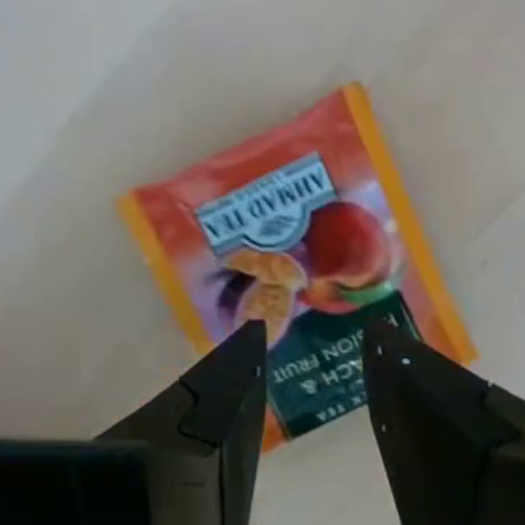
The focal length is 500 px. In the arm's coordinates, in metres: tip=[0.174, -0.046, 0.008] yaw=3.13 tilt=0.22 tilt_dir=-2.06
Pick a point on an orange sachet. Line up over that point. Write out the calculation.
Orange sachet: pixel (295, 258)
Where the gripper would land: (288, 321)
Offset right in the picture ≈ 0.001 m
Offset up in the picture ≈ 0.016 m
Picture right, in the arm's axes = (cos(yaw), sin(yaw)) = (cos(3.13), sin(3.13)) = (-1.000, 0.012)
Picture up, in the arm's axes = (-sin(yaw), cos(yaw)) = (-0.012, -1.000)
Move = offset right · picture right + offset up · picture up = 0.001 · (-1.000, 0.012) + 0.016 · (-0.012, -1.000) = (-0.001, -0.016) m
Target = tip + move = (0.174, -0.046) + (-0.001, -0.016) = (0.173, -0.062) m
Distance to move = √((-0.001)² + (-0.016)²) = 0.016 m
Lined up before the move (within 0.02 m)? 0.016 < 0.02, so yes
